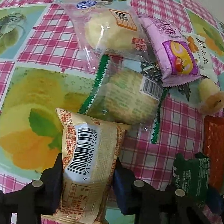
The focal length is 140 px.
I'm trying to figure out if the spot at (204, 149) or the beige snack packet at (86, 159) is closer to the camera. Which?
The beige snack packet at (86, 159).
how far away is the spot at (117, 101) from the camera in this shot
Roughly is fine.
Approx. 12 centimeters.
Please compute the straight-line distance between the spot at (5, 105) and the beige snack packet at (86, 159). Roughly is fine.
Approx. 11 centimeters.
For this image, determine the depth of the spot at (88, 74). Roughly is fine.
Approx. 15 centimeters.
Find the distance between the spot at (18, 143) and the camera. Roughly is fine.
Approx. 12 centimeters.
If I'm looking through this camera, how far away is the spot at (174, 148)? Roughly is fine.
Approx. 15 centimeters.
